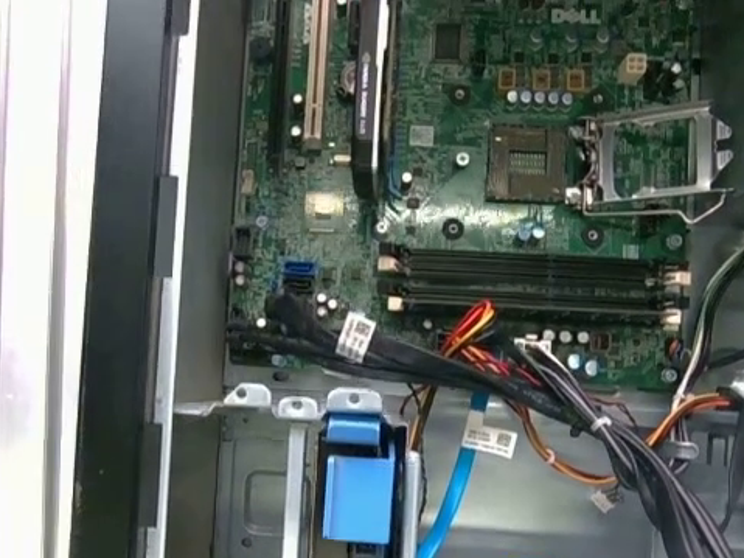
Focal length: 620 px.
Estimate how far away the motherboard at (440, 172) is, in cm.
32.3
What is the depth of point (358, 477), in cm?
19.6
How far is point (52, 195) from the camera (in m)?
0.370
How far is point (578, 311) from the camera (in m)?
0.306
